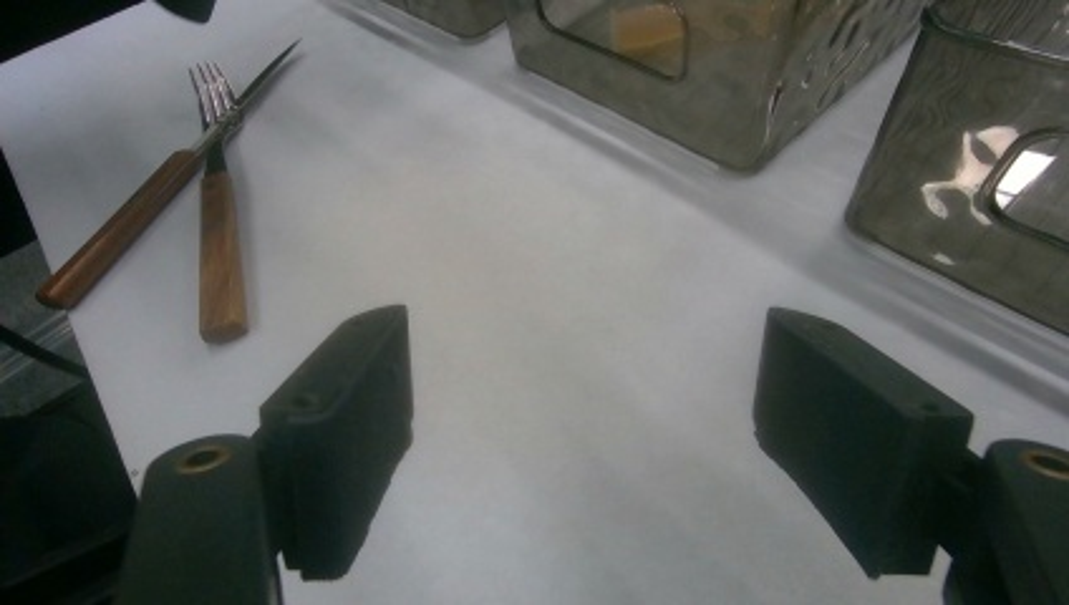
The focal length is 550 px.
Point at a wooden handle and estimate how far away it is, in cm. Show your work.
Position in the image: (61, 293)
Opposite edges: (49, 304), (197, 156)
Apparent span = sqrt((197 - 49)^2 + (304 - 156)^2) = 209 px
Actual span: about 9.7 cm
Depth = focal length * actual span / apparent span = 550 * 9.7 / 209 = 25.5 cm
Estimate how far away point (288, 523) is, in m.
0.065
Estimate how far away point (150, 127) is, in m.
0.320
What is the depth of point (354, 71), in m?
0.318
